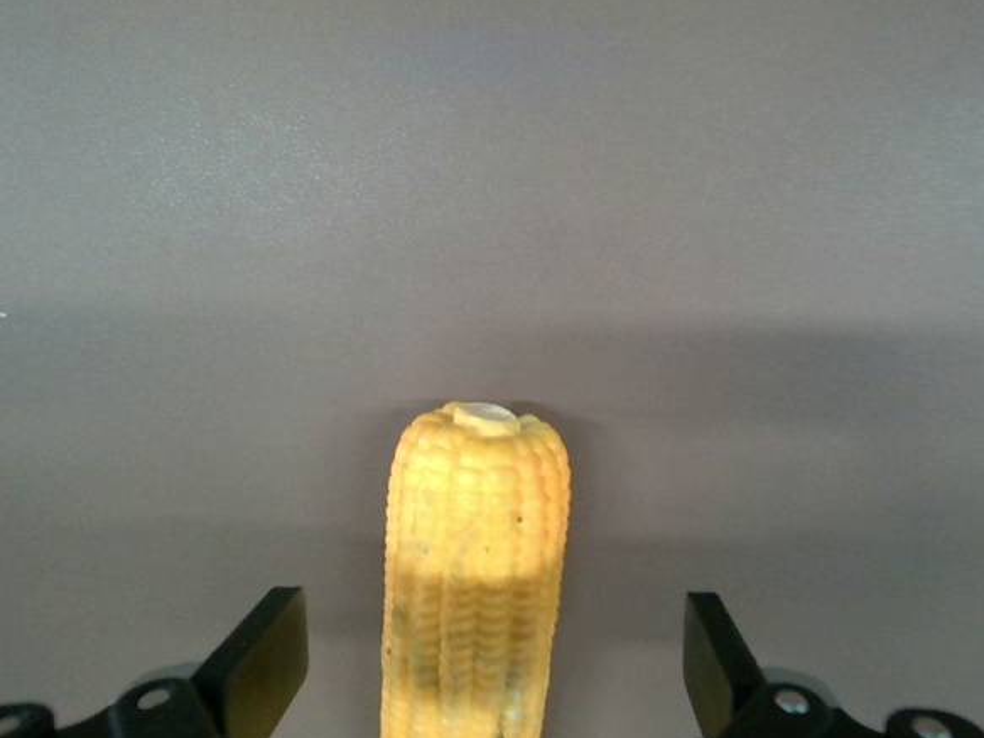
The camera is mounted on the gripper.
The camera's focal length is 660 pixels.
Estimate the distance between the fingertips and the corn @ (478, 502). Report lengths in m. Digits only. 0.029
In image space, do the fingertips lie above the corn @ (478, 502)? no
